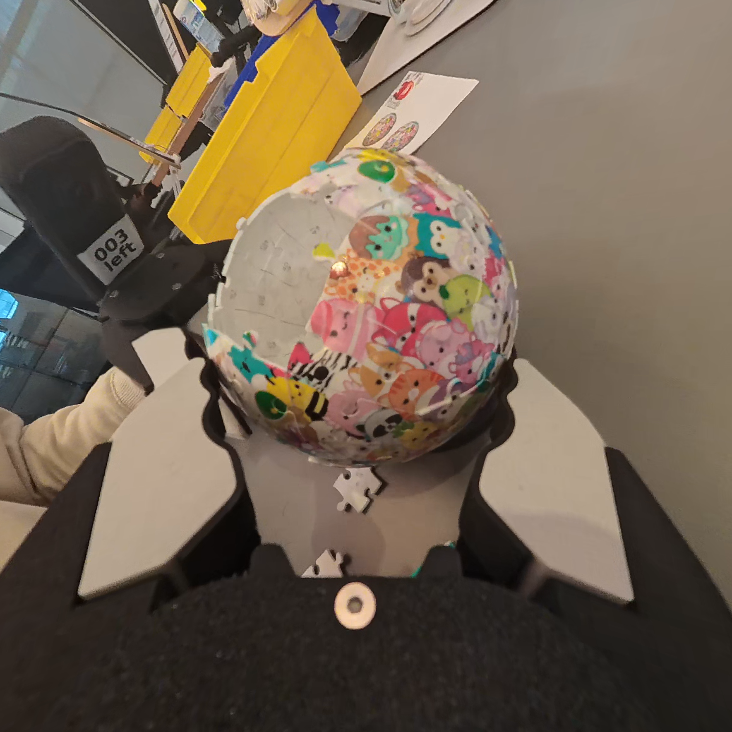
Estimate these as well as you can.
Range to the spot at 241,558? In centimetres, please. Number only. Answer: 21
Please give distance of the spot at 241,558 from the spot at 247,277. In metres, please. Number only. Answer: 0.19
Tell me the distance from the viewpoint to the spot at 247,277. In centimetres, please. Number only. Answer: 10
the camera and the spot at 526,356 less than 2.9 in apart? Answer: No
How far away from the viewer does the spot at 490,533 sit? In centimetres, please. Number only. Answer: 7
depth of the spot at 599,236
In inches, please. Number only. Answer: 7
